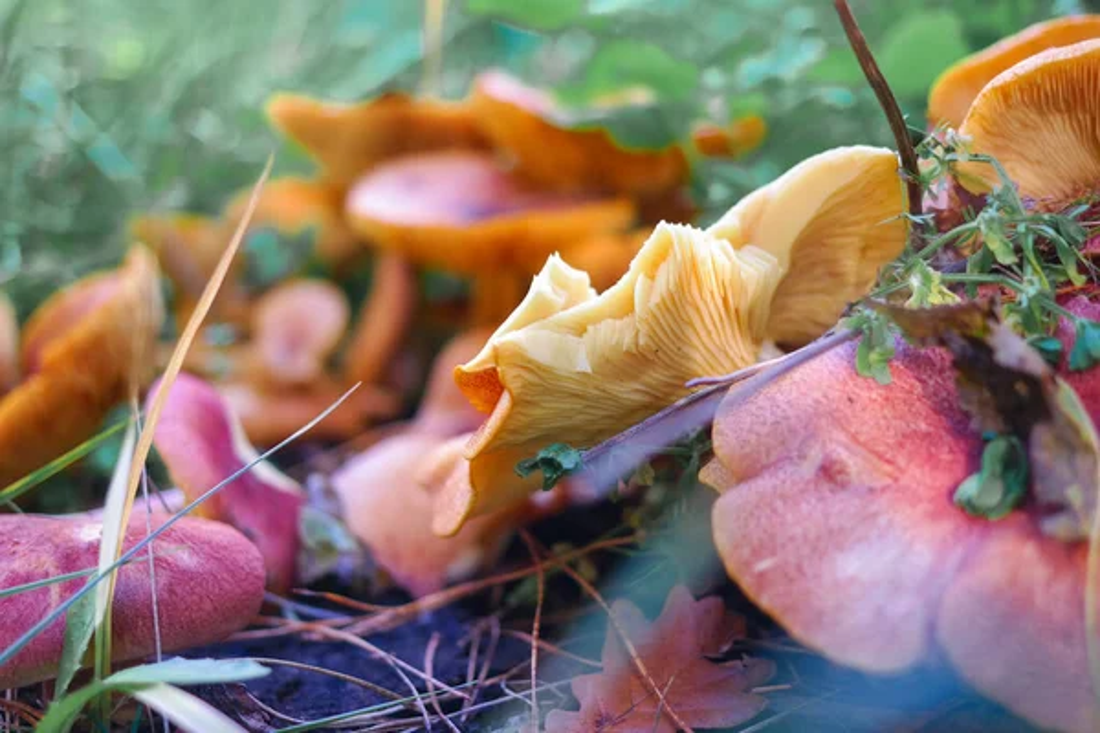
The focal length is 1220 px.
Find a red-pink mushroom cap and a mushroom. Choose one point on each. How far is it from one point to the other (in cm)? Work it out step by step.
Red-pink mushroom cap: at (217, 459), depth ≈ 27.0 cm
Mushroom: at (671, 319), depth ≈ 22.0 cm
Gap across the image ≈ 10.0 cm
Depth gap = 27.0 − 22.0 = 5.0 cm
Total distance = √(gap across the image² + depth gap²) = √(10.0² + 5.0²) = 11.2 cm
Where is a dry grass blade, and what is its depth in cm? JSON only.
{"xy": [154, 416], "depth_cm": 22.9}
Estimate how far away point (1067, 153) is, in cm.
22.6
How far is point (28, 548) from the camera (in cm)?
21.6
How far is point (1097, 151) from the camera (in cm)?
22.2
